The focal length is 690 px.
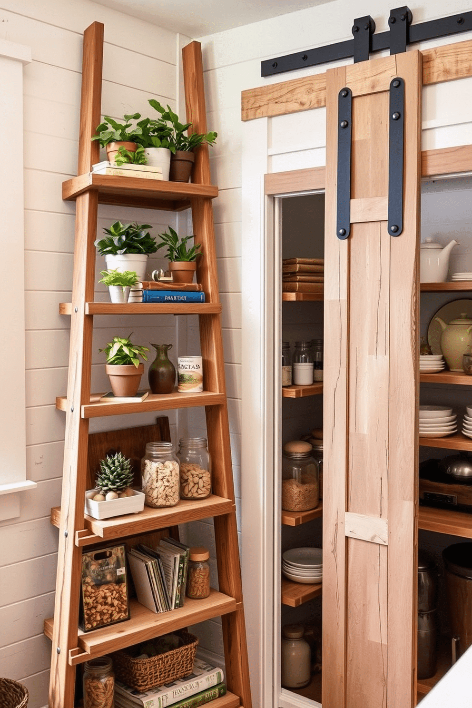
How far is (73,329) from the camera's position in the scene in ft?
7.13

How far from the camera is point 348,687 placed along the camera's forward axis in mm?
2266

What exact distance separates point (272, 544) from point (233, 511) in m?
0.24

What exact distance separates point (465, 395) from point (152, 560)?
143 centimetres

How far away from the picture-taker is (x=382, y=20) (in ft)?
7.07

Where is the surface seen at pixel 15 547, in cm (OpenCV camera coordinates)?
(-70, 62, 221)

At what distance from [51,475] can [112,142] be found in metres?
1.10

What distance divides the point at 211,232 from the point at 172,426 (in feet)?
2.59

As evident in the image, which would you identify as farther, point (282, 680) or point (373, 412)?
point (282, 680)

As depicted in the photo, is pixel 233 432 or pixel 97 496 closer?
pixel 97 496

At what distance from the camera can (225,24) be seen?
2.51 meters

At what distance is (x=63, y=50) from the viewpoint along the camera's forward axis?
2273 mm

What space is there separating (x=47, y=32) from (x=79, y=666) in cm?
209

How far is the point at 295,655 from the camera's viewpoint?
2.65 m

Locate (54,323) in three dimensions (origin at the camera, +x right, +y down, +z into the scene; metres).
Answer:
(-0.60, -0.10, 2.30)

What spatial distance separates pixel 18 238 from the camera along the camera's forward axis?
2170mm

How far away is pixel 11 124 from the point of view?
2.13 meters

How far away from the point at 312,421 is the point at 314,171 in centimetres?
109

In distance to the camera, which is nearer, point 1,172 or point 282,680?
point 1,172

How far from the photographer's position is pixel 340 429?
2.25m

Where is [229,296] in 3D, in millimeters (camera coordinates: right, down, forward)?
(-24, -214, 2582)
